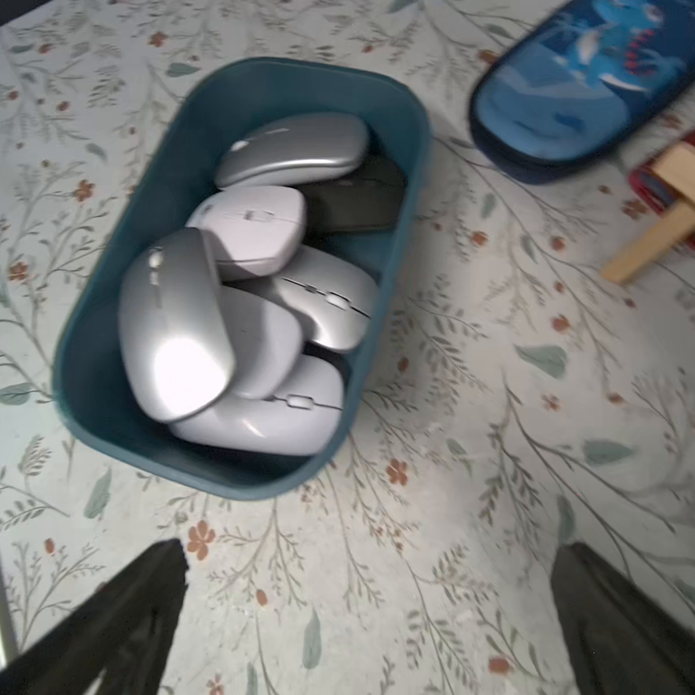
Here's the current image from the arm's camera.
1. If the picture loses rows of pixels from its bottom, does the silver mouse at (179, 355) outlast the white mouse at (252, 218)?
no
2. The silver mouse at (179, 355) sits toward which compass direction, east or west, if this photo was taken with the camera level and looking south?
east
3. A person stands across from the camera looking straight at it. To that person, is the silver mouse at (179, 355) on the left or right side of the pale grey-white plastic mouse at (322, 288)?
right
